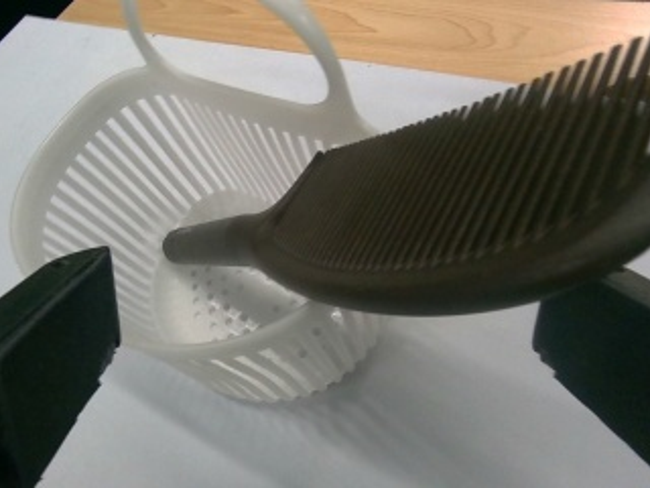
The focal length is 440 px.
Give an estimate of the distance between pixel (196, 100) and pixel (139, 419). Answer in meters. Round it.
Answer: A straight line from pixel (196, 100) to pixel (139, 419) would be 0.15 meters long.
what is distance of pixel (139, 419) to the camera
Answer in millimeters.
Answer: The distance from the camera to pixel (139, 419) is 198 millimeters.
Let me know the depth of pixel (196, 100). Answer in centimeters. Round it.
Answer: Looking through the camera, pixel (196, 100) is about 17 centimeters away.
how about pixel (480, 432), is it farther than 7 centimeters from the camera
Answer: yes
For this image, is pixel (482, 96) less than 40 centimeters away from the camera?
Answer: yes
